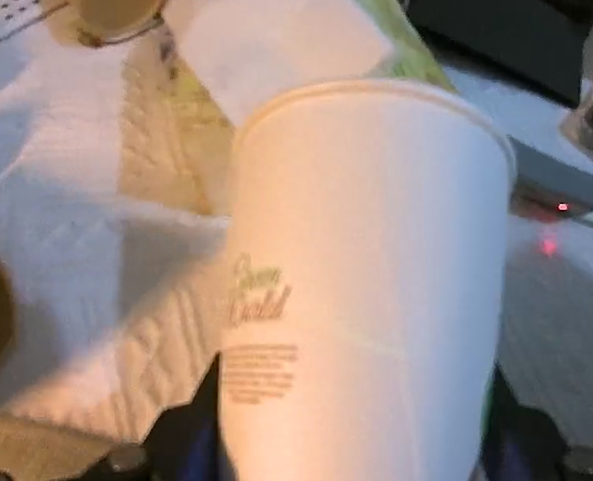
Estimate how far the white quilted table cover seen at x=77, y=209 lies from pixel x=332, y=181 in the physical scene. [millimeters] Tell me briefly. Close to 136 mm.
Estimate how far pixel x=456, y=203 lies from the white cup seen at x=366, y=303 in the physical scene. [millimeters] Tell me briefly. Close to 26 mm.
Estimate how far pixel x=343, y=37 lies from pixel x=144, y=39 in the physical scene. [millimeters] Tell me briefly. Close to 159 mm.
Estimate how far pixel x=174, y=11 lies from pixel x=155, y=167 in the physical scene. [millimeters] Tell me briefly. Close to 66 mm.
